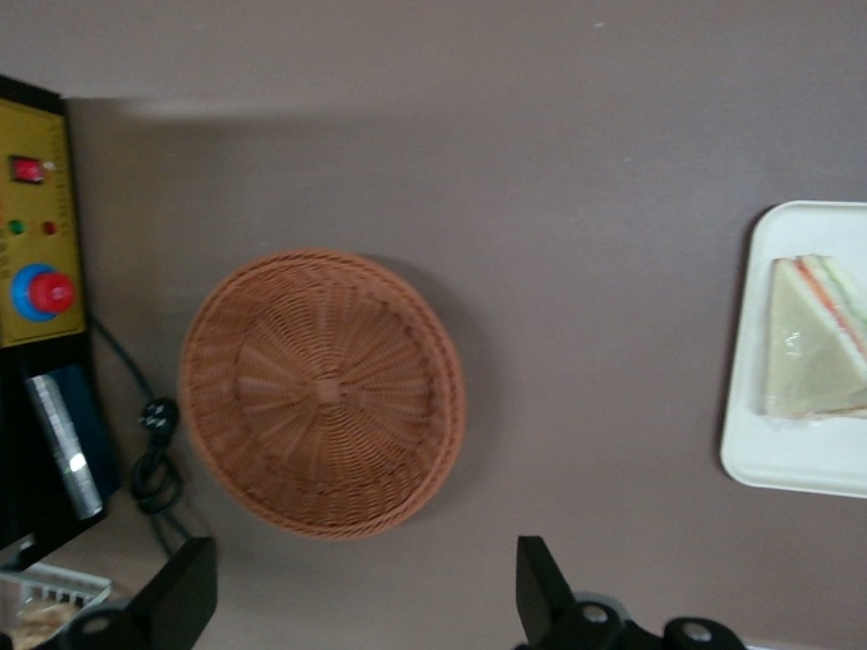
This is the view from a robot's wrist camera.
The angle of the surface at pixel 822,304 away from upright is 88°.
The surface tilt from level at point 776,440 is 0°.
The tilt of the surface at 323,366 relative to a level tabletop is 1°.
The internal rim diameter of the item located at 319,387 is 269 millimeters.
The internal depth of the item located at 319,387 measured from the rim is 41 millimeters.
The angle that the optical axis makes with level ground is 77°.
